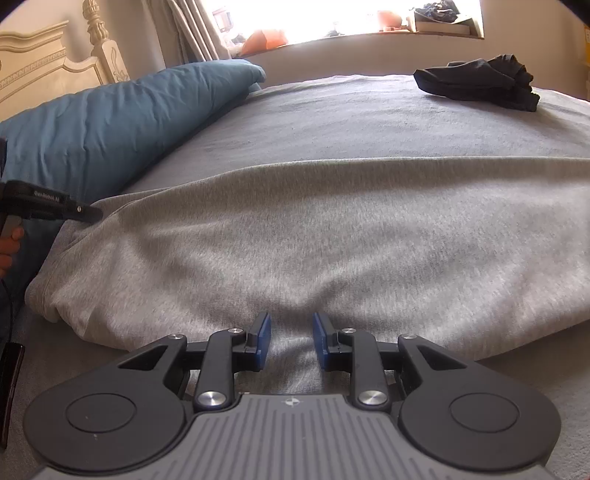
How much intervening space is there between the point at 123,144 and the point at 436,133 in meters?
0.486

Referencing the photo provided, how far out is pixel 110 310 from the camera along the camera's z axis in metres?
0.182

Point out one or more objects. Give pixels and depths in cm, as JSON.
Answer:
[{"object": "light grey sweatshirt", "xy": [313, 236], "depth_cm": 20.2}, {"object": "crumpled black garment", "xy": [479, 81], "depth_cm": 34.3}, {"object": "grey bed cover", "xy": [332, 122], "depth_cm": 39.2}, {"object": "teal pillow", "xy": [122, 122], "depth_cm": 38.5}]

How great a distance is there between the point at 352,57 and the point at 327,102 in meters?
0.925

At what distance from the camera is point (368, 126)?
1.140 ft

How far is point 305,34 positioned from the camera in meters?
1.488

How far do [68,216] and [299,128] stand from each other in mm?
351

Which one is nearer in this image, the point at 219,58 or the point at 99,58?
the point at 99,58

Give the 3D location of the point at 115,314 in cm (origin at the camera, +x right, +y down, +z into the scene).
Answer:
(-13.9, 4.7, 17.9)

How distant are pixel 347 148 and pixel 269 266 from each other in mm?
196

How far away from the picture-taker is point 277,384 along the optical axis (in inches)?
5.02

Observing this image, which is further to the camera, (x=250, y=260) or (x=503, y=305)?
(x=250, y=260)

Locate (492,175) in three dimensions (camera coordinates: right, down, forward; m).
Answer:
(0.186, -0.074, 0.202)

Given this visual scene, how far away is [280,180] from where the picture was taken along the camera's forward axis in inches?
9.78

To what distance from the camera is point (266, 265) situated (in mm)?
193

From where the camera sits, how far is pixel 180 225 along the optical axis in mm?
252

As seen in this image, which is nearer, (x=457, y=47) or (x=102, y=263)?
(x=102, y=263)

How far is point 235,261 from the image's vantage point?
20.3 cm
